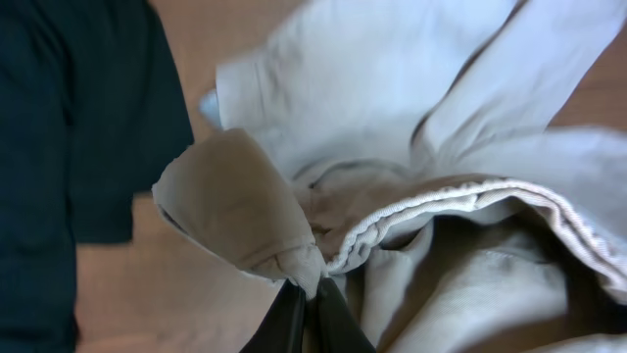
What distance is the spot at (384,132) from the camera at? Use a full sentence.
The distance from the camera to the spot at (384,132) is 14 inches.

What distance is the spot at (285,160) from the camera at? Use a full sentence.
The distance from the camera to the spot at (285,160) is 13 inches.

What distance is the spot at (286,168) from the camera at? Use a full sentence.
The distance from the camera to the spot at (286,168) is 13 inches.

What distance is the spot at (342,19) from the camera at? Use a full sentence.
The distance from the camera to the spot at (342,19) is 13 inches.

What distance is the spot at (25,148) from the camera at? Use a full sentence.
The distance from the camera to the spot at (25,148) is 12 inches.

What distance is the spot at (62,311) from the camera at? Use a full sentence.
The distance from the camera to the spot at (62,311) is 14 inches.

